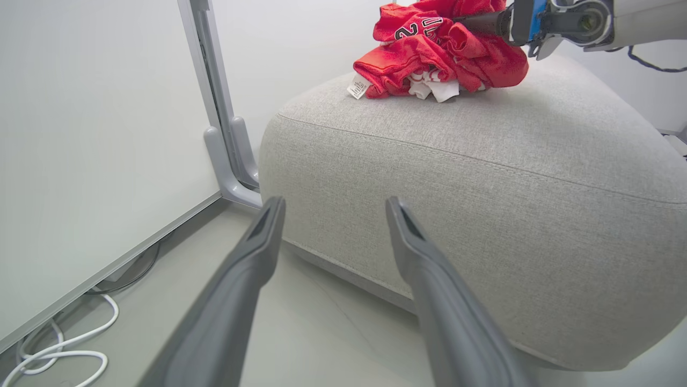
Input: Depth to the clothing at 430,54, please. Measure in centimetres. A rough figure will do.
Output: about 30 cm
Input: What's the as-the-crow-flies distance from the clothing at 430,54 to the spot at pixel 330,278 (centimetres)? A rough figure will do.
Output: about 44 cm
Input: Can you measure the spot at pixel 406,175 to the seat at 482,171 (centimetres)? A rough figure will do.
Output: about 8 cm
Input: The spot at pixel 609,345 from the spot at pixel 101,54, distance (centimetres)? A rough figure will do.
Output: about 76 cm
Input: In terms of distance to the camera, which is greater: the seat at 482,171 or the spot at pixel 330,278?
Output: the spot at pixel 330,278
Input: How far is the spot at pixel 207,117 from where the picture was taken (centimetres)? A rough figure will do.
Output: about 59 cm
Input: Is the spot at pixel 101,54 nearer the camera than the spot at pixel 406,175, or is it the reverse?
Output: the spot at pixel 406,175
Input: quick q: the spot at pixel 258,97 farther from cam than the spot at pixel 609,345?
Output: yep
